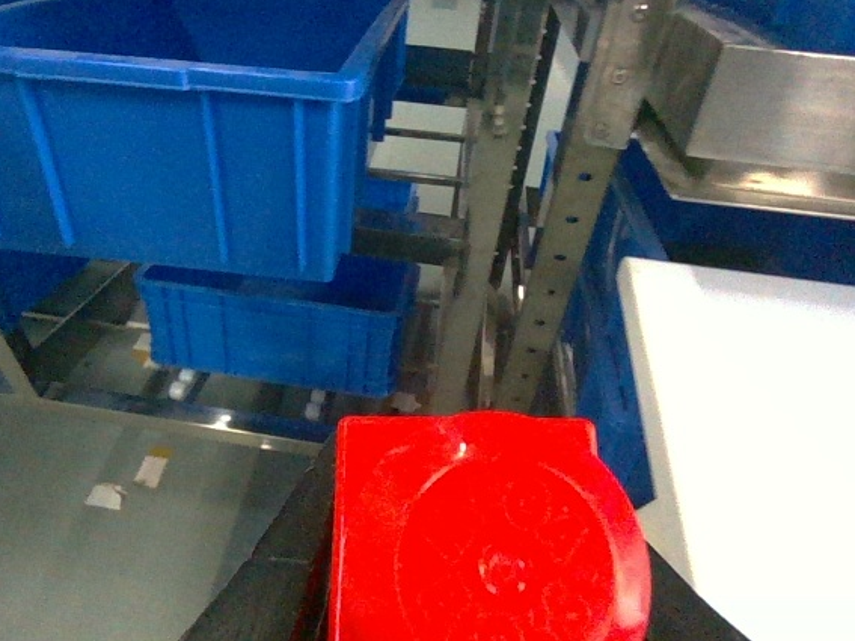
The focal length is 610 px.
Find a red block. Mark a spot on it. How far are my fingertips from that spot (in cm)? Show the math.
Where the fingertips would meet: at (437, 451), depth ≈ 10.1 cm
Red block: at (486, 548), depth ≈ 6.4 cm
Forward = object depth - fingertip depth = 6.4 - 10.1 = -3.7 cm
Right of the fingertips ≈ 0.2 cm
Down from the fingertips ≈ 0.2 cm
Total distance = √(forward² + right² + down²) = √((-3.7)² + 0.2² + 0.2²) = 3.7 cm
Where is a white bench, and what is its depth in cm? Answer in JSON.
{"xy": [751, 412], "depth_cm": 39.3}
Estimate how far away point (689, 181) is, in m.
0.448
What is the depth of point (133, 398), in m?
0.981
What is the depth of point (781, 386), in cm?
41.0
